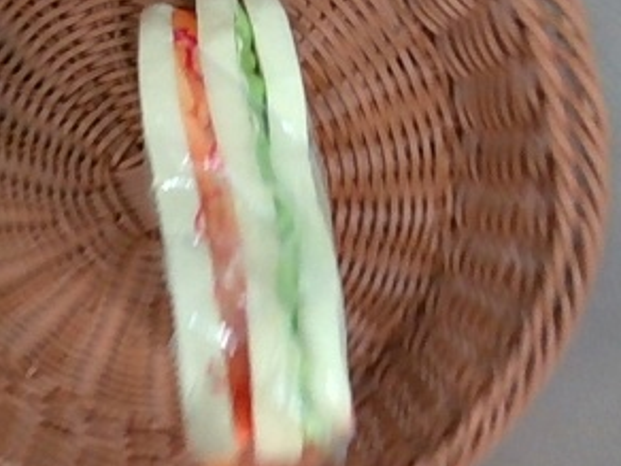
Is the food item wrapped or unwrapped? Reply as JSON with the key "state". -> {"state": "wrapped"}
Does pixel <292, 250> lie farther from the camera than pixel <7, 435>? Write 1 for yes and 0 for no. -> 0
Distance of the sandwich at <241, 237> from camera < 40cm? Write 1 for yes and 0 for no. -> 1
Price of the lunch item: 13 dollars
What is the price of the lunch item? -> 13 dollars
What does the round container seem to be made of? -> Woven brown wicker
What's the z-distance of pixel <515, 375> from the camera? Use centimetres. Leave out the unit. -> 28.6
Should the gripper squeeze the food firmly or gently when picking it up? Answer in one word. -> Gently
